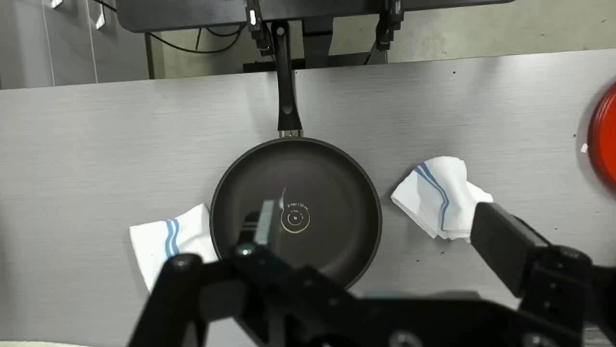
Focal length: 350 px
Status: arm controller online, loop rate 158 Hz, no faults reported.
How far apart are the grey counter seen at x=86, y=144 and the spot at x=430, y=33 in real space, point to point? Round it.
1.34 metres
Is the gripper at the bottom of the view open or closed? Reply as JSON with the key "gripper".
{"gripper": "open"}
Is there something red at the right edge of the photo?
Yes, there is
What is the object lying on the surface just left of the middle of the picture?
A black frying pan
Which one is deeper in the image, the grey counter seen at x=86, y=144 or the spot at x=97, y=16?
the spot at x=97, y=16
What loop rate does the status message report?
158 Hz
